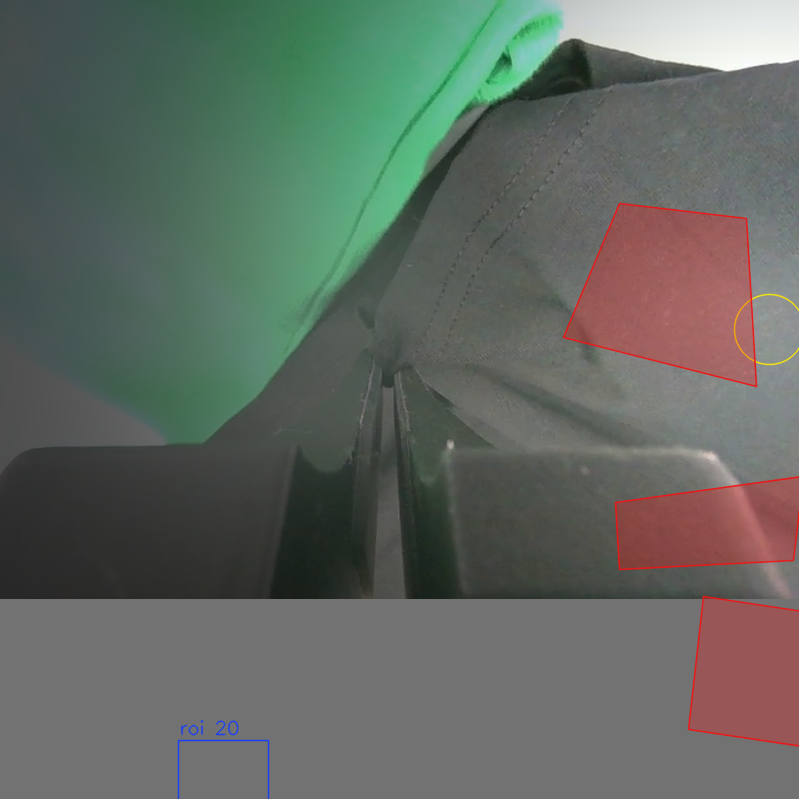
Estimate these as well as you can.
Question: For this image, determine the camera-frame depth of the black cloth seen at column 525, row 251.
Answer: The black cloth seen at column 525, row 251 sits about 14.4 centimeters away.

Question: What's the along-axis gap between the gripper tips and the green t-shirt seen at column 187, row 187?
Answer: 2.5 centimeters or so.

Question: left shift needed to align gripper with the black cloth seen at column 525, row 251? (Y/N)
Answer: N

